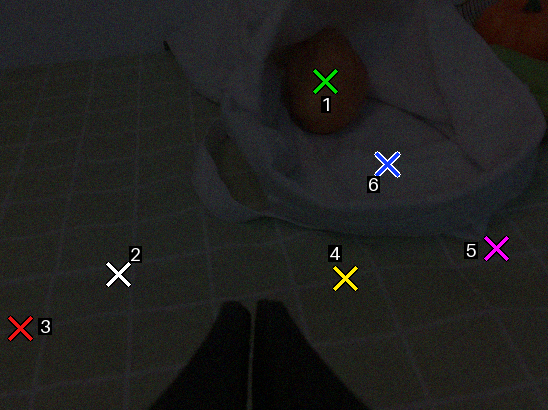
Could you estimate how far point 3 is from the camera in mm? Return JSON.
{"answer_mm": 273}
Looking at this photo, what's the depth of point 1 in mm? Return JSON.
{"answer_mm": 379}
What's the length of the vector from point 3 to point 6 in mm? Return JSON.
{"answer_mm": 258}
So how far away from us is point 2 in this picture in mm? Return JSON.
{"answer_mm": 302}
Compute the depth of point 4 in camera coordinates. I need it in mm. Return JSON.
{"answer_mm": 296}
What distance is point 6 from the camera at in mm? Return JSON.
{"answer_mm": 371}
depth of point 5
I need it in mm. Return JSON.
{"answer_mm": 314}
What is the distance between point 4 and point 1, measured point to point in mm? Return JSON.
{"answer_mm": 156}
